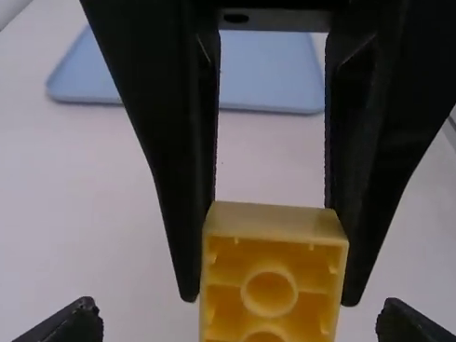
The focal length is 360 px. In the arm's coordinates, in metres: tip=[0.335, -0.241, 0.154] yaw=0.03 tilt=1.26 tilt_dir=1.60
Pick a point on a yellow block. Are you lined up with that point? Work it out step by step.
Yellow block: at (270, 305)
Going straight down, the gripper lands at: (237, 318)
Offset right in the picture: about 0.008 m
Offset up in the picture: about -0.003 m
Picture right, in the arm's axes = (cos(yaw), sin(yaw)) = (cos(0.03), sin(0.03)) = (1.000, 0.030)
Picture up, in the arm's axes = (-sin(yaw), cos(yaw)) = (-0.030, 1.000)
Move = offset right * picture right + offset up * picture up = 0.008 * (1.000, 0.030) + (-0.003) * (-0.030, 1.000) = (0.008, -0.003) m
New position = tip + move = (0.335, -0.241) + (0.008, -0.003) = (0.343, -0.244) m
Distance to move = sqrt(0.008^2 + (-0.003)^2) = 0.009 m
Lined up (within 0.02 m)? 0.009 < 0.02, so yes
